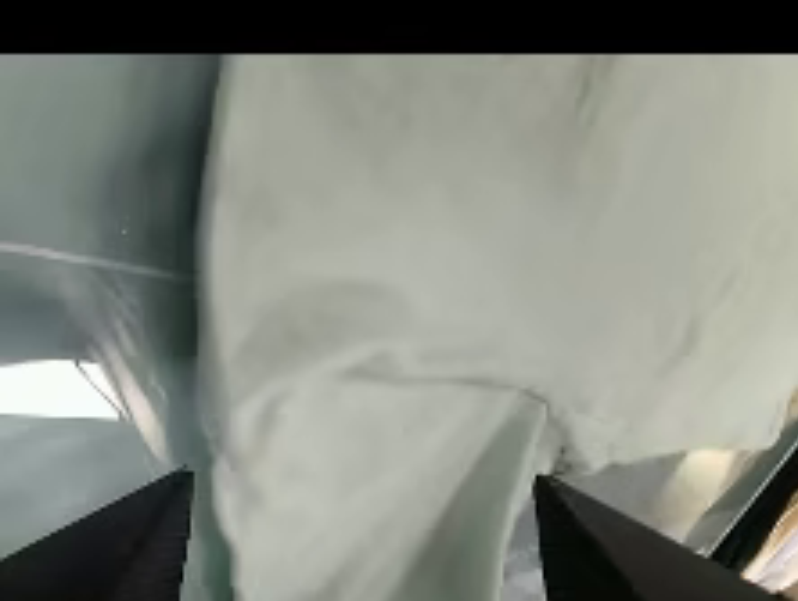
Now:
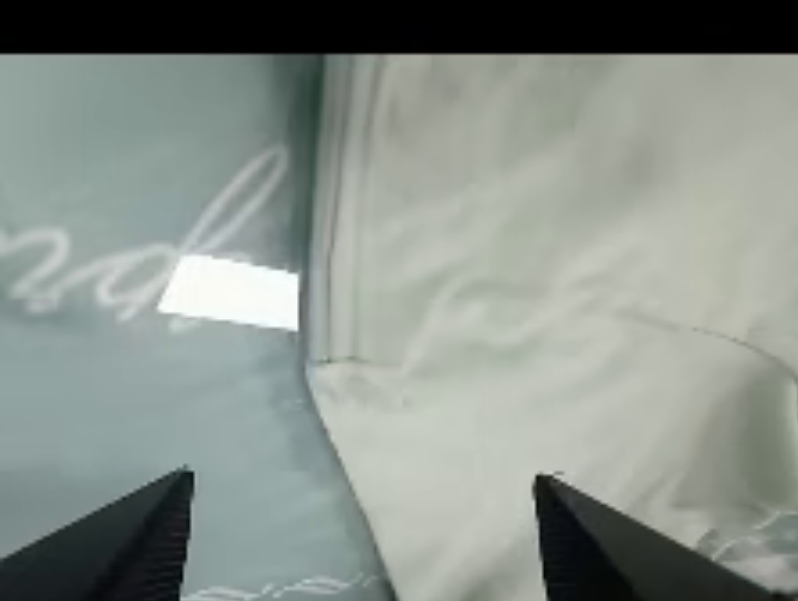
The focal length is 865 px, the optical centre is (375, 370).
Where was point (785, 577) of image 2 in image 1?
out of view
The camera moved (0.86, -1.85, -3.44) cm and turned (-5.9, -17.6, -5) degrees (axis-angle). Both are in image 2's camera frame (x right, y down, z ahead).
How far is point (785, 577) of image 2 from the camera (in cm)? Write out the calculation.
In image 1: out of view, so can't triangulate
Estimated depth ≈ 54.2 cm
